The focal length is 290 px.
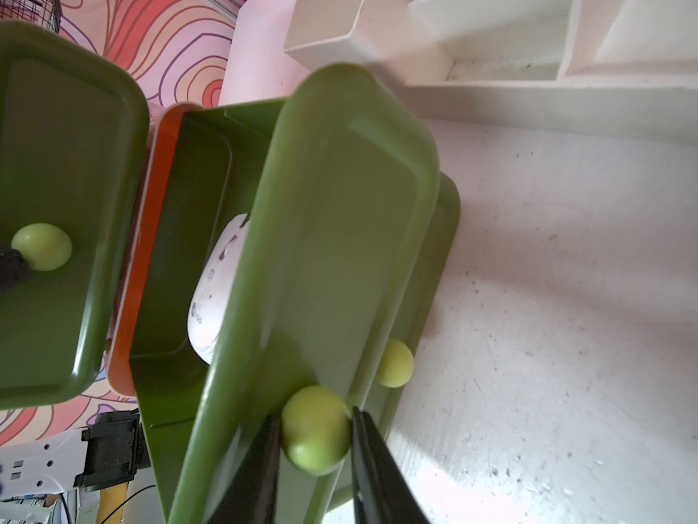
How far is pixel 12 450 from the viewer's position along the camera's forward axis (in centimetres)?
30.5

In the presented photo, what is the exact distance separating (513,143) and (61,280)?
283 millimetres

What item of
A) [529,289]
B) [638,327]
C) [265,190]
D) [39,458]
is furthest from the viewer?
[39,458]

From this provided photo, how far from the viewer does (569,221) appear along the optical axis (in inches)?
5.92

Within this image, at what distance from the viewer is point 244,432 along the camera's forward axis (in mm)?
103

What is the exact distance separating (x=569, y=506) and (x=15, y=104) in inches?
12.63

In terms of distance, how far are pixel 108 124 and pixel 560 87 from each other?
233 mm

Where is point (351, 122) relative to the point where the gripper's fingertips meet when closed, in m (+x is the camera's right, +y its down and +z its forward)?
(0.009, -0.090, -0.006)

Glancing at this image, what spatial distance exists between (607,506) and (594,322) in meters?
0.067

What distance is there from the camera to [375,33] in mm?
156

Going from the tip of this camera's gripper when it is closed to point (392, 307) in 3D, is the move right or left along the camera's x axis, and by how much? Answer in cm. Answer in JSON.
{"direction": "right", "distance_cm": 2.8}

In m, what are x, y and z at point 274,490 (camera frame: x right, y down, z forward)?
(-0.019, 0.054, 0.073)

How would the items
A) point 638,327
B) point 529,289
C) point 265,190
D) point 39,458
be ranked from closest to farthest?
point 265,190, point 638,327, point 529,289, point 39,458

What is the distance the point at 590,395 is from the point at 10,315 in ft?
1.013

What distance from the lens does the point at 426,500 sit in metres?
0.178

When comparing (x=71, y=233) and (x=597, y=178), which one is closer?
(x=597, y=178)

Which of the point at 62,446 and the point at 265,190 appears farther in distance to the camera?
the point at 62,446

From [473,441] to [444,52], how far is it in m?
0.212

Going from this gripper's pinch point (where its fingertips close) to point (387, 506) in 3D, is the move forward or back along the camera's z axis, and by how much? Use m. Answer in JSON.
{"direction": "back", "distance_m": 0.035}

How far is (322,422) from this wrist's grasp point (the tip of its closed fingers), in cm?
0.2

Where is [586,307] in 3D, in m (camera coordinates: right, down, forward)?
(0.104, 0.019, 0.142)

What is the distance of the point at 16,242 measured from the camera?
14.6 cm

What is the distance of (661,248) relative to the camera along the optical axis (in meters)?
0.129

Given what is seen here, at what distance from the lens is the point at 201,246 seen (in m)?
0.265

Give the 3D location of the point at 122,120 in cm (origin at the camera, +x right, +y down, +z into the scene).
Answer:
(-14.1, -8.2, 16.9)

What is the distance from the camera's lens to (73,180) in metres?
0.161
